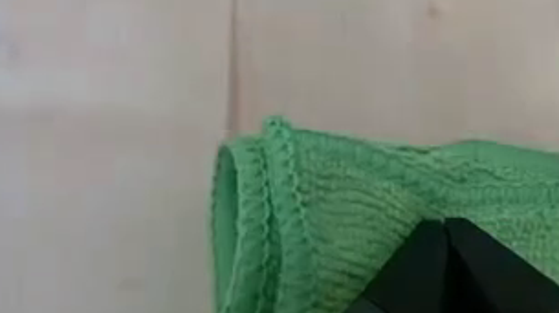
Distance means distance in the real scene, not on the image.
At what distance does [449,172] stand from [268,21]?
0.046 m

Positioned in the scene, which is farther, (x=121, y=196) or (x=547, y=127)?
(x=547, y=127)

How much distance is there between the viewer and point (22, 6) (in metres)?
0.111

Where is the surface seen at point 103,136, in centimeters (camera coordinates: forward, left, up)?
(10.1, 2.7, 0.3)

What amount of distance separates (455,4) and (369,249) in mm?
65

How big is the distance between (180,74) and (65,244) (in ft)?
0.113

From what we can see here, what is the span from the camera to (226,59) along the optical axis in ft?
0.369

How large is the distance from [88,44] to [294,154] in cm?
4.0

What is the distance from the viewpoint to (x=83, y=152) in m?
0.099

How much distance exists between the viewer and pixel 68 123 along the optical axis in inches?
3.96

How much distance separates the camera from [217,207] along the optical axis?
0.101 metres

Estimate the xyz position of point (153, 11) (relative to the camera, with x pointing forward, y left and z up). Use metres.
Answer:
(0.114, 0.023, 0.027)

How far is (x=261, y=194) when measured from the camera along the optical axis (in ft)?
0.330

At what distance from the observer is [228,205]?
10.1 centimetres

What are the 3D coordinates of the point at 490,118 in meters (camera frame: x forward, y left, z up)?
(0.119, -0.044, 0.008)

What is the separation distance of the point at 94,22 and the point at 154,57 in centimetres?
1.2

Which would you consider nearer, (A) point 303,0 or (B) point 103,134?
(B) point 103,134

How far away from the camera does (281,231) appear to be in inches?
3.82

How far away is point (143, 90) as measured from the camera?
0.347ft
